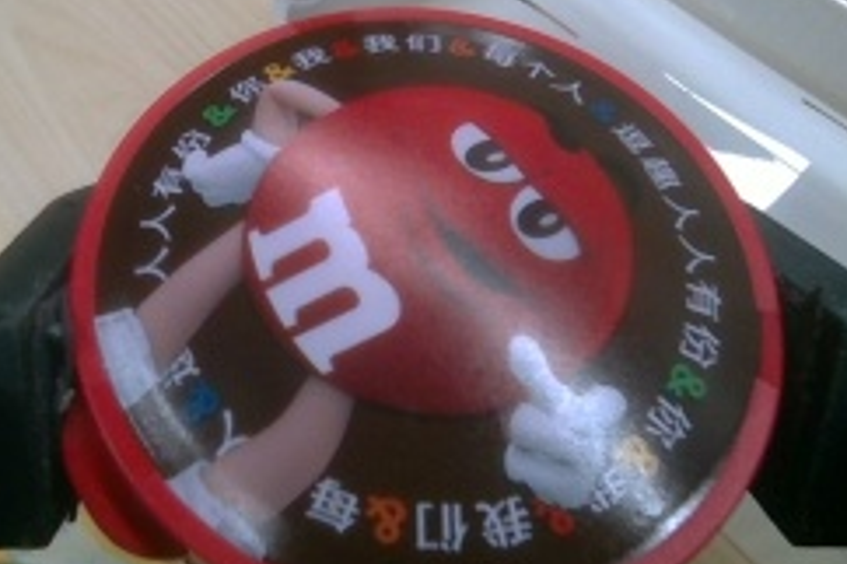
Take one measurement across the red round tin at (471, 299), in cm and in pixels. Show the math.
Physical span ≈ 6.8 cm
Opposite edges: (71, 299), (775, 299)
Apparent span = 775 - 71 = 704 px
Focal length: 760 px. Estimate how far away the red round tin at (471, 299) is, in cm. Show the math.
Depth = focal length · physical span / apparent span = 760 · 6.8 / 704 = 7.3 cm
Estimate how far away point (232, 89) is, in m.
0.086
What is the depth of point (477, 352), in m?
0.070
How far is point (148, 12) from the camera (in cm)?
36.4
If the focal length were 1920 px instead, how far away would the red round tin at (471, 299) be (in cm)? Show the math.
Depth = focal length · physical span / apparent span = 1920 · 6.8 / 704 = 18.5 cm
